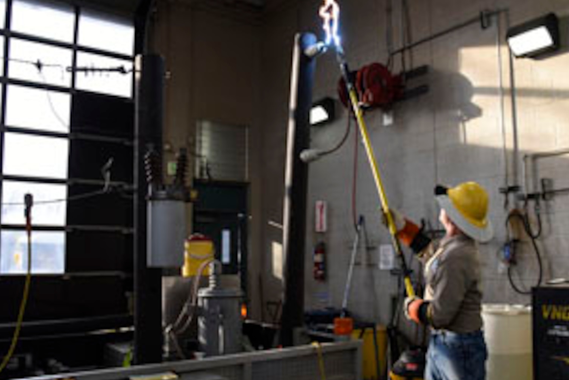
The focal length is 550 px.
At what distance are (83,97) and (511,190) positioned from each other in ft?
15.0

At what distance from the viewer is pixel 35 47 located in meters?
6.04

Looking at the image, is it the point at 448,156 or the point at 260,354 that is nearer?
the point at 260,354

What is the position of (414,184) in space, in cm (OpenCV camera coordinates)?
(148, -6, 621)

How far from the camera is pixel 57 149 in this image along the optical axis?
19.3ft

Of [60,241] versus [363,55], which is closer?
[60,241]

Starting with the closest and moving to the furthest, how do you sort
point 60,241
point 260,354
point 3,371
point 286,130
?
1. point 260,354
2. point 3,371
3. point 60,241
4. point 286,130

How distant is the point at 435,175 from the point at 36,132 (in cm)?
419

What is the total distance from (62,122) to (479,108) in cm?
435

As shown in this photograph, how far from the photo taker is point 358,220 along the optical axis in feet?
22.6

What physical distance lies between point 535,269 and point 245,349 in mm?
2873

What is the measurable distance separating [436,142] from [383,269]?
1.60 metres

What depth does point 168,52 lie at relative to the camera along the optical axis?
8.28 m

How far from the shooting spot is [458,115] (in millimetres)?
5772

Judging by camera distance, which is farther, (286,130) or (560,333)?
(286,130)

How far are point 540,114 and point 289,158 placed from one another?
2629 millimetres

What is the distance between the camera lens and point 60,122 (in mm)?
5974

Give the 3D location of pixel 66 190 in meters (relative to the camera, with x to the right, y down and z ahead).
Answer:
(-2.25, 0.01, 5.85)

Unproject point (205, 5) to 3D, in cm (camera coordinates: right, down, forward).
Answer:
(-122, -286, 873)

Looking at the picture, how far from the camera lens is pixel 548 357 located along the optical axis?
348 cm

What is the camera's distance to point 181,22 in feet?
27.8

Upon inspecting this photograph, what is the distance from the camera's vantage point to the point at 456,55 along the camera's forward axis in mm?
5855

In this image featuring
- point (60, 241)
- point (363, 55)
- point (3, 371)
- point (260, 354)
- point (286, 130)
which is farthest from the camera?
point (286, 130)
